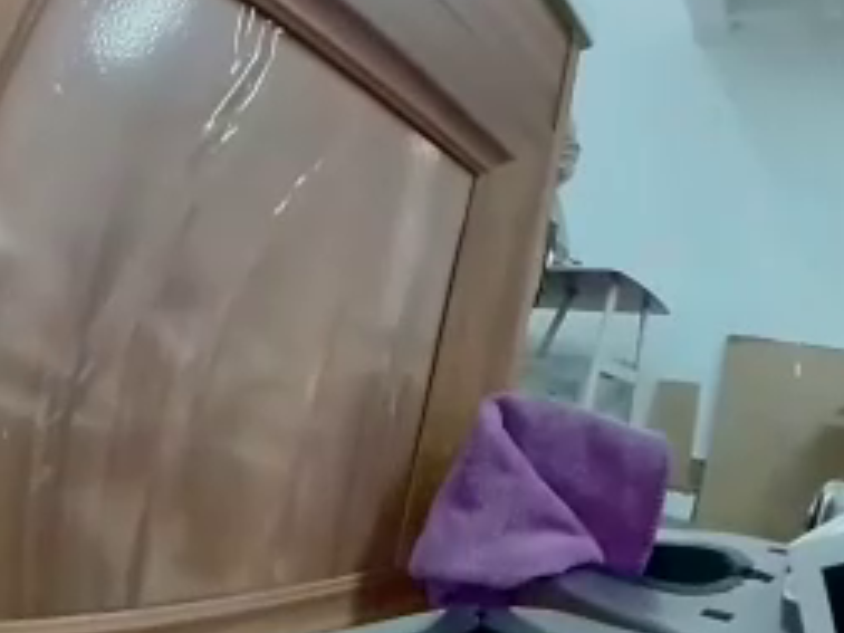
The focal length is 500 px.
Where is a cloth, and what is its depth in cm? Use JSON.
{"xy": [550, 490], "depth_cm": 19.0}
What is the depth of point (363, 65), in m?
0.16
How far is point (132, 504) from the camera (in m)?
0.12
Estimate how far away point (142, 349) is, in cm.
11.8
